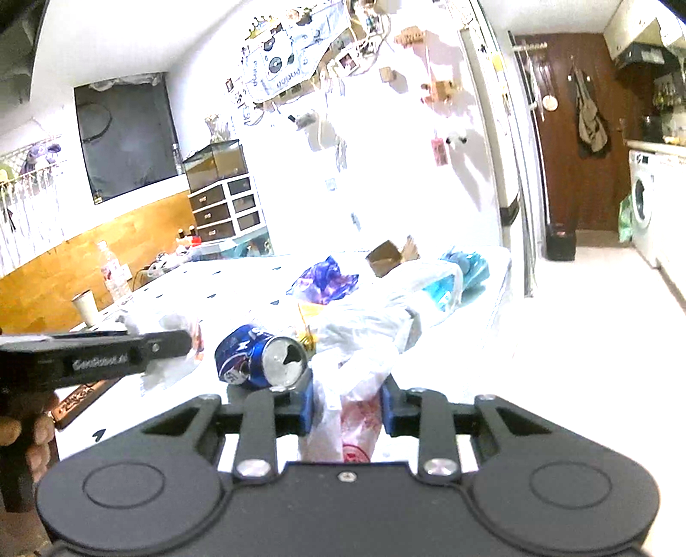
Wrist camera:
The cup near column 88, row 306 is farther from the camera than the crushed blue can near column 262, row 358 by 44.9cm.
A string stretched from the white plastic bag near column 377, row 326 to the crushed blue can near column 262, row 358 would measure 17.7cm.
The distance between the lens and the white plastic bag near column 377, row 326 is 13.8cm.
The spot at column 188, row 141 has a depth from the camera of 163.4cm.
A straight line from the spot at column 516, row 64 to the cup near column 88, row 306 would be 313.8cm long.
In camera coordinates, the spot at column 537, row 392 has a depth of 107.0cm.
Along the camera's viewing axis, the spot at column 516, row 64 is 184.8cm out.
